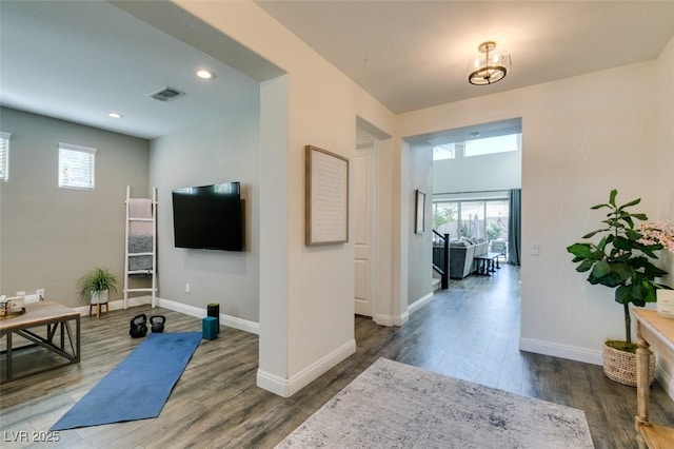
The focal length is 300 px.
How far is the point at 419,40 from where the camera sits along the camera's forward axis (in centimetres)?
244

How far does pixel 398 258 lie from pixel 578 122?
2.41 m

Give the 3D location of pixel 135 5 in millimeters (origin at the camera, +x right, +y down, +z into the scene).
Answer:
(-1076, -1165, 1605)

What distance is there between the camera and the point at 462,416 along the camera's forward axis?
2.10 meters

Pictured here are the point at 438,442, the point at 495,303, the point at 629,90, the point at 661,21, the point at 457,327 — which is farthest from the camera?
the point at 495,303

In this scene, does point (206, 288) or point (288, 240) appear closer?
point (288, 240)

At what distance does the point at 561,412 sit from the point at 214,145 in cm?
471

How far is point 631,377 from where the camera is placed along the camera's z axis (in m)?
2.47

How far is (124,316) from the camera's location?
4473 mm

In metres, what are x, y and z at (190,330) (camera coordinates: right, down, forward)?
(-1.90, 1.37, 3.90)

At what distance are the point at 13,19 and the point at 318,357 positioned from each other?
3526 mm

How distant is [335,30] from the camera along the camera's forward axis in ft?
7.68

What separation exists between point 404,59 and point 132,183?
4.76 m

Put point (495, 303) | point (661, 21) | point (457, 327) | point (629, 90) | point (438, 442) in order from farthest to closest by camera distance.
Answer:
point (495, 303)
point (457, 327)
point (629, 90)
point (661, 21)
point (438, 442)

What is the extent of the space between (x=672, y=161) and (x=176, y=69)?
4.40 metres

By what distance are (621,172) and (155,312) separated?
6.15 meters

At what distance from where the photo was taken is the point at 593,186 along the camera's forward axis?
296 centimetres

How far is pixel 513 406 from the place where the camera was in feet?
7.27

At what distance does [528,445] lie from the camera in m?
1.82

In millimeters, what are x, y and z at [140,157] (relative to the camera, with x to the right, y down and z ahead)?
(-3372, -1148, 5168)

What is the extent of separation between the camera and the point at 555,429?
195 centimetres

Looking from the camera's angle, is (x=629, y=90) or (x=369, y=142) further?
(x=369, y=142)

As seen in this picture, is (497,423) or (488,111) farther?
(488,111)
